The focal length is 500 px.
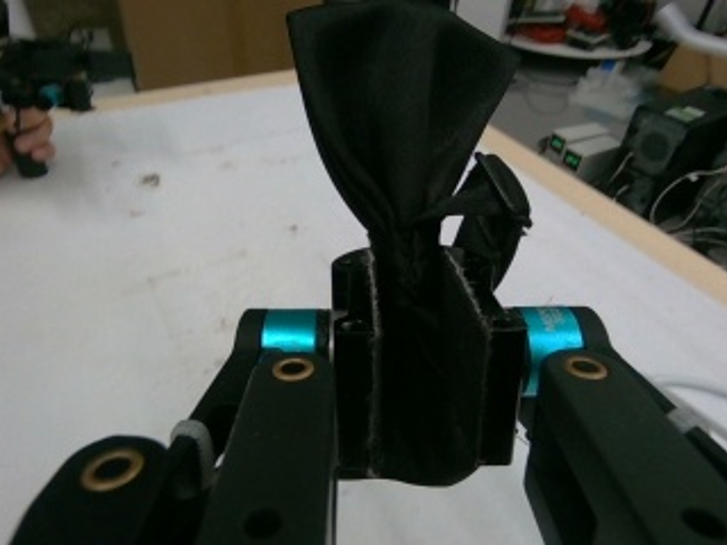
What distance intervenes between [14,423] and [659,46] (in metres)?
3.316

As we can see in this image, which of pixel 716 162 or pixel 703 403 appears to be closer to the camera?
pixel 703 403

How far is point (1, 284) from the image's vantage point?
1.131ft

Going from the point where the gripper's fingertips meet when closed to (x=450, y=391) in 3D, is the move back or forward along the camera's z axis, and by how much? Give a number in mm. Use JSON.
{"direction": "back", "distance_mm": 19}

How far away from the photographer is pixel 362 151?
97 mm

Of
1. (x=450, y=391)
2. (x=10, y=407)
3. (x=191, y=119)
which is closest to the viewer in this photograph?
(x=450, y=391)

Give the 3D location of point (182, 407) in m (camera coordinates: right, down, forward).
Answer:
(-0.103, 0.077, 0.279)

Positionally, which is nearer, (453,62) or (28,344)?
(453,62)

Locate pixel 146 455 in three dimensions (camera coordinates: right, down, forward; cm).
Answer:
(-2.5, 2.1, 5.6)

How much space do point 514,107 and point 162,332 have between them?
2.292 metres

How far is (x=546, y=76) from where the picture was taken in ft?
8.604

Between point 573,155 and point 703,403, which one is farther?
point 573,155

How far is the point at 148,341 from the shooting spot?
1.028 ft

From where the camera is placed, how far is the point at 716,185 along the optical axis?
152.2 centimetres

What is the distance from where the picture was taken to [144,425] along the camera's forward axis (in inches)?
10.59

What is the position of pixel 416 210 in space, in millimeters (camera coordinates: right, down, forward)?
(10, -12, 98)

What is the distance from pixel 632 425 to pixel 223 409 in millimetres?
54

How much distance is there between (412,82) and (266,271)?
0.290 m

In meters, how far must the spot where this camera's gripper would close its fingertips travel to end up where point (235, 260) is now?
0.285

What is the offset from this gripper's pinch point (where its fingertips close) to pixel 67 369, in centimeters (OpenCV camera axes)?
(-18.6, 5.2, 18.2)

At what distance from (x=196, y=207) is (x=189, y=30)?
160.5 cm

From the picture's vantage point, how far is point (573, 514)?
0.222 feet

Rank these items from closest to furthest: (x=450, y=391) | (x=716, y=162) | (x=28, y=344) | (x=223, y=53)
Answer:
(x=450, y=391)
(x=28, y=344)
(x=716, y=162)
(x=223, y=53)

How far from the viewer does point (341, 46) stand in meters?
0.094

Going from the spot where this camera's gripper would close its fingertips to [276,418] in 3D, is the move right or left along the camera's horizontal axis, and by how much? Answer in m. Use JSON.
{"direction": "left", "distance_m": 0.018}

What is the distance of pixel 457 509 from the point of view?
24.5cm

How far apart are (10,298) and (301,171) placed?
0.861ft
